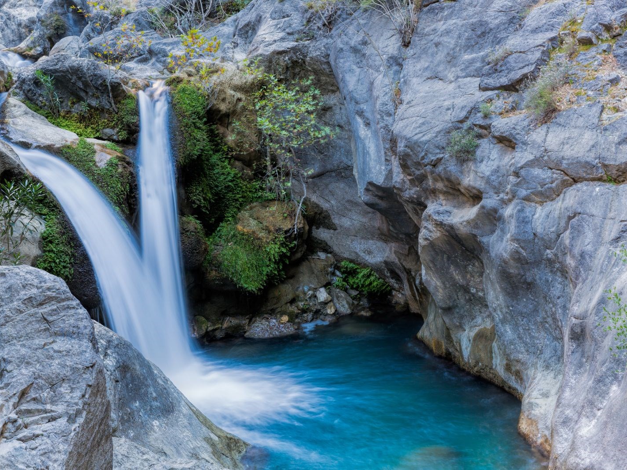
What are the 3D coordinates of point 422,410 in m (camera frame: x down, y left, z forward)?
(2.70, -1.69, 7.87)

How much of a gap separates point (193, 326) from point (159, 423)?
5.91m

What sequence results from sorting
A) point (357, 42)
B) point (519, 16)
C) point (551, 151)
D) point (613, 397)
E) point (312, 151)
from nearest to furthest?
1. point (613, 397)
2. point (551, 151)
3. point (519, 16)
4. point (357, 42)
5. point (312, 151)

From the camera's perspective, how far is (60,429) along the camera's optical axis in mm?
3114

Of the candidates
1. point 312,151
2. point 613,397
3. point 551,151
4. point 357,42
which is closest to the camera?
point 613,397

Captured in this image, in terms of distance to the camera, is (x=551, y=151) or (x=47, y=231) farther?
(x=47, y=231)

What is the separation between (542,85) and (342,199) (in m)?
6.82

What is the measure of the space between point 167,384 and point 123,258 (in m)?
3.97

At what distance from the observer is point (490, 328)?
795 cm

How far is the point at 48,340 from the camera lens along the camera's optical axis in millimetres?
3441

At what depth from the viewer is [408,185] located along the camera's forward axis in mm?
8758

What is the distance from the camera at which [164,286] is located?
10.4m

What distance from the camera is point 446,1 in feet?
30.3

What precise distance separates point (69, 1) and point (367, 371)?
20.2 m

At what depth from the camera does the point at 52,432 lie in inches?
121

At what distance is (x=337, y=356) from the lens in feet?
34.2

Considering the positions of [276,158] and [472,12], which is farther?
[276,158]

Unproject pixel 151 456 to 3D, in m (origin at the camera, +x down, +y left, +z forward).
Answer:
(2.04, 1.49, 4.74)

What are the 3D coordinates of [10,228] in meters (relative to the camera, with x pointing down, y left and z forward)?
(-0.10, 4.43, 7.60)

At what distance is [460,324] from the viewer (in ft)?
28.3

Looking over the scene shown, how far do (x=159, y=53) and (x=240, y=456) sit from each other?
12.5m

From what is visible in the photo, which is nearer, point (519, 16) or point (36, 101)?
point (519, 16)

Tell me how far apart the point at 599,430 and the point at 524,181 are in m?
3.11
